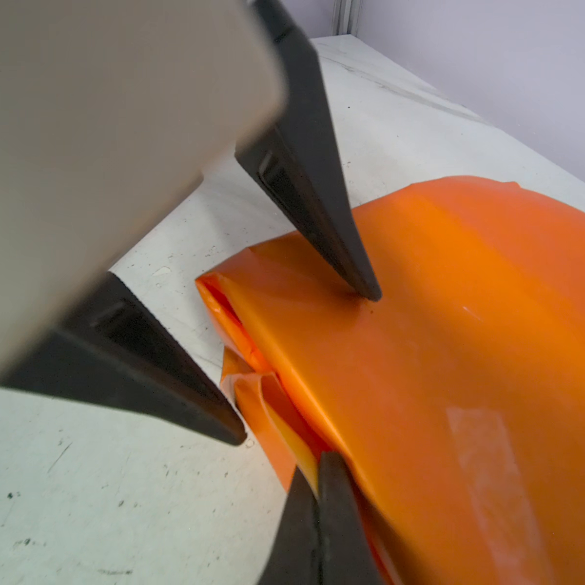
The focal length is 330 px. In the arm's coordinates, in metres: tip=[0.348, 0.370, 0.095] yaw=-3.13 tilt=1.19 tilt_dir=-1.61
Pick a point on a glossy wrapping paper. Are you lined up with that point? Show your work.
Glossy wrapping paper: pixel (498, 393)
Spot straight below the gripper: (317, 472)
Error right in the picture ≈ 0.063 m
Error up in the picture ≈ 0.024 m
Picture right, in the arm's axes = (cos(yaw), sin(yaw)) = (cos(-3.13), sin(-3.13)) = (-1.000, -0.012)
Picture up, in the arm's axes = (-sin(yaw), cos(yaw)) = (0.012, -1.000)
Move = error right · picture right + error up · picture up = 0.063 · (-1.000, -0.012) + 0.024 · (0.012, -1.000) = (-0.063, -0.025) m
Goal = tip + move = (0.348, 0.370) + (-0.063, -0.025) = (0.285, 0.345) m
Distance to move = √((-0.063)² + (-0.025)²) = 0.068 m
Lined up (within 0.02 m)? 0.068 ≥ 0.02, so no
